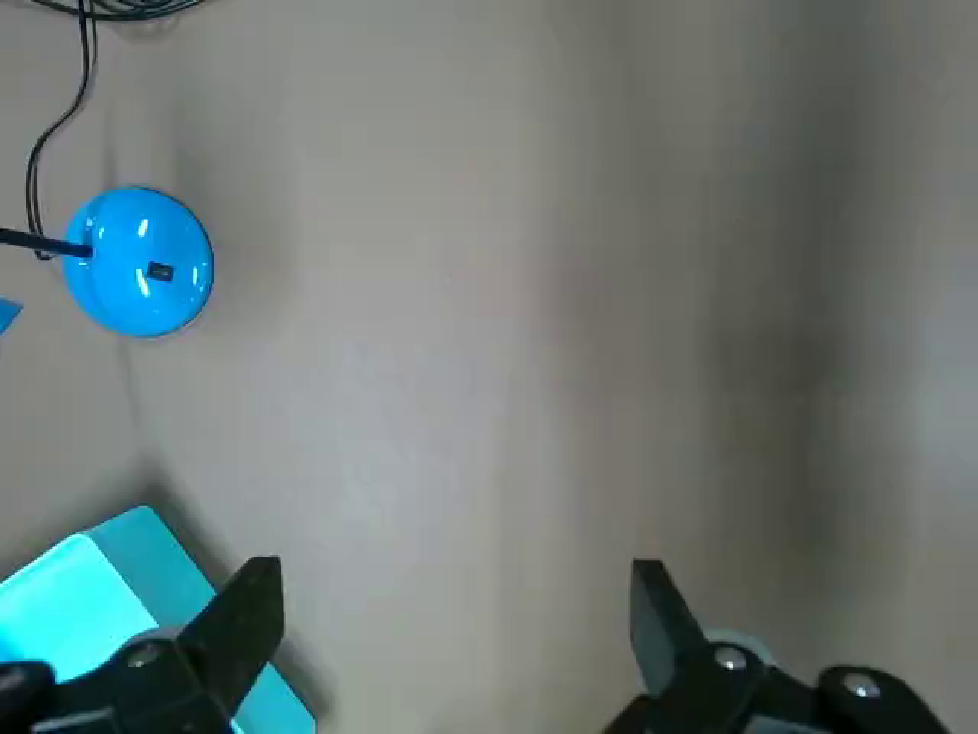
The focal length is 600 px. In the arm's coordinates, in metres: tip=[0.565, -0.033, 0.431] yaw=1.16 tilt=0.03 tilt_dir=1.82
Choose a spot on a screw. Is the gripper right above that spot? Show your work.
Screw: at (861, 684)
Where the gripper would land: (480, 378)
Offset right in the image ≈ 0.064 m
Offset up in the image ≈ 0.011 m (as if seen from straight overhead; perspective puts the point's pixel below the landing spot)
Image right, in the arm's axes = (cos(yaw), sin(yaw)) = (cos(1.16), sin(1.16)) = (0.399, 0.917)
Image up, in the arm's axes = (-sin(yaw), cos(yaw)) = (-0.917, 0.399)
Move = offset right × image right + offset up × image up = 0.064 × (0.399, 0.917) + 0.011 × (-0.917, 0.399) = (0.015, 0.063) m
Target = tip + move = (0.565, -0.033) + (0.015, 0.063) = (0.580, 0.030) m
Length of the move = √(0.015² + 0.063²) = 0.065 m
Lined up (within 0.02 m)? 0.065 ≥ 0.02, so no
